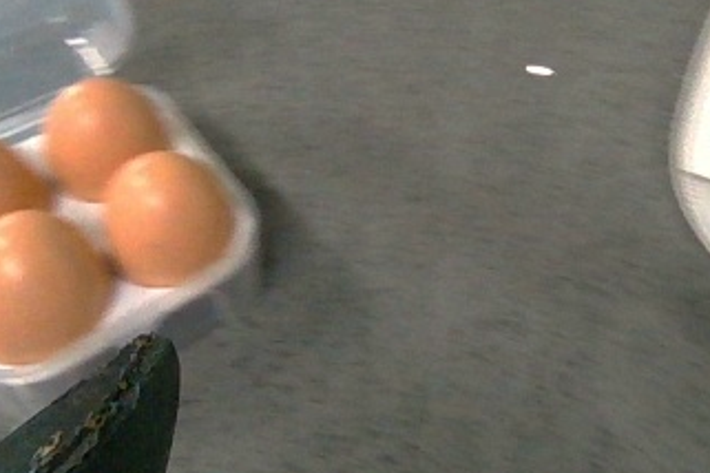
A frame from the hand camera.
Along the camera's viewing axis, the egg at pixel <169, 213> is 27.8 cm out.
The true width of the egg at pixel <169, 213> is 3.9 cm.
